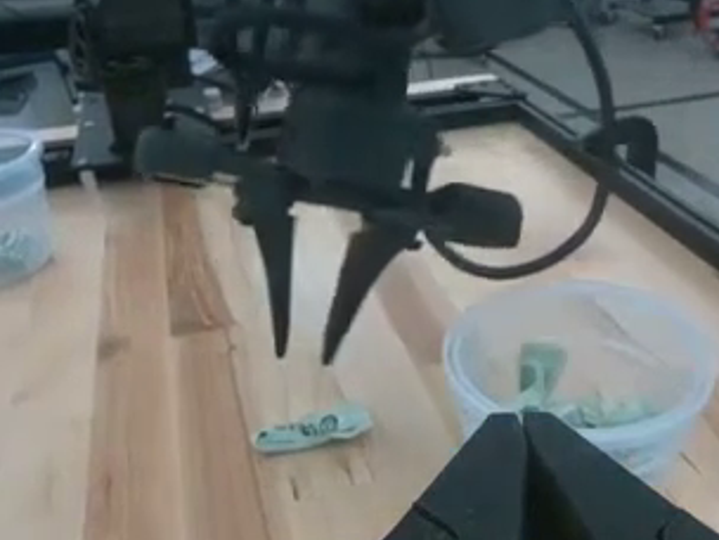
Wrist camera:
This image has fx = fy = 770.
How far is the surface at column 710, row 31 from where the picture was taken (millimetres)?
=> Approximately 4109 mm.
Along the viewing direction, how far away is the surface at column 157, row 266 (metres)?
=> Approximately 0.573 m.
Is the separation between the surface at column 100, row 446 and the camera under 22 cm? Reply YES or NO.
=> NO.
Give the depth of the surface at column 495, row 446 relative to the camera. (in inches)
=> Approximately 3.6 in.
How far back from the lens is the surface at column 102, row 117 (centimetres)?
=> Approximately 77.6 cm.
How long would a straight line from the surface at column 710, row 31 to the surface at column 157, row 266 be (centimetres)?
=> Approximately 431.2 cm.
